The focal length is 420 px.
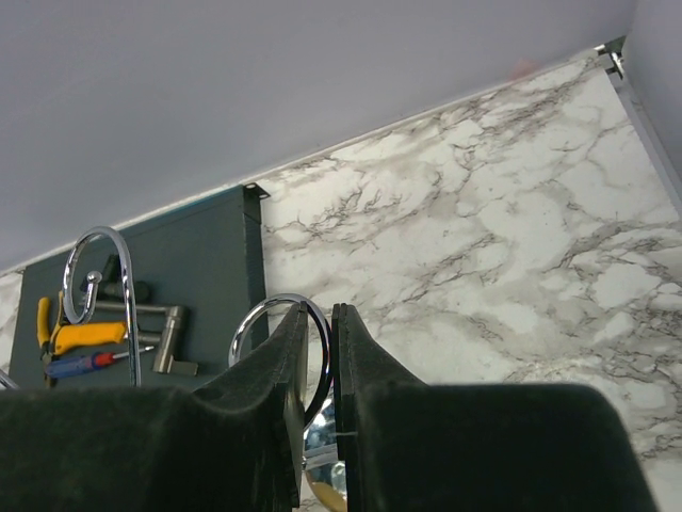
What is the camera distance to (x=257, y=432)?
0.058 meters

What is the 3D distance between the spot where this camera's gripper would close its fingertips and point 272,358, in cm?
5.6

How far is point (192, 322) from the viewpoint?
0.534m

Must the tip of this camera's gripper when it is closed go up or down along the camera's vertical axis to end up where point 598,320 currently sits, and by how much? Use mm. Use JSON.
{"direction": "down", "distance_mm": 41}

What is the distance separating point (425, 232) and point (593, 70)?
271 millimetres

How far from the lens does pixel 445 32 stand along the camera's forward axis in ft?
1.484

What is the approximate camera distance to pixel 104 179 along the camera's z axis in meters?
0.606

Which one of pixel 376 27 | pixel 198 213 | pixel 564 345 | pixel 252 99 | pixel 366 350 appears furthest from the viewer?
pixel 198 213

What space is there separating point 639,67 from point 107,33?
57.7 centimetres

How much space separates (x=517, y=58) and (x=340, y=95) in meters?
0.217

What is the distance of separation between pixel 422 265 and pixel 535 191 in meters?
0.150

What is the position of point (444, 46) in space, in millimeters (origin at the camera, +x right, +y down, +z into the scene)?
(114, -240, 468)

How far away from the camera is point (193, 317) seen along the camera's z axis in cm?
53.6

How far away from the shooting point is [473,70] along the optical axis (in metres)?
0.506

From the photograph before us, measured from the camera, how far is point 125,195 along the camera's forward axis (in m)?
0.647

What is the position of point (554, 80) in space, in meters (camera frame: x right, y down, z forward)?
(0.253, -0.215, 0.498)

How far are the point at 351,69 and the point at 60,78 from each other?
0.317 m

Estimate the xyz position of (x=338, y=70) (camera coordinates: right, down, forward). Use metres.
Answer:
(-0.007, -0.218, 0.483)

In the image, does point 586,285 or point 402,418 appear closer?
point 402,418

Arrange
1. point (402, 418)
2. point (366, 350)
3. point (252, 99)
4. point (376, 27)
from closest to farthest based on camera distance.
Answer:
1. point (402, 418)
2. point (366, 350)
3. point (376, 27)
4. point (252, 99)

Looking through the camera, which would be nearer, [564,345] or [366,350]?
[366,350]

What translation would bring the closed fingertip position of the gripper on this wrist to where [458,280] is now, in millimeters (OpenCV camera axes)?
(134, 4, 320)

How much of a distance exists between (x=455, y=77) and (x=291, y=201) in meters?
0.267

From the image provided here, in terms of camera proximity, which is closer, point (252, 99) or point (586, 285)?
point (586, 285)

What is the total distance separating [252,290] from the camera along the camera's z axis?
52.4 cm

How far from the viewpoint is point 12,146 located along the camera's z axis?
52.4 centimetres

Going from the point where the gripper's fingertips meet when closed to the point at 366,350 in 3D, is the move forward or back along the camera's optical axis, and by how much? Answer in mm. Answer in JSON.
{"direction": "back", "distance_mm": 50}
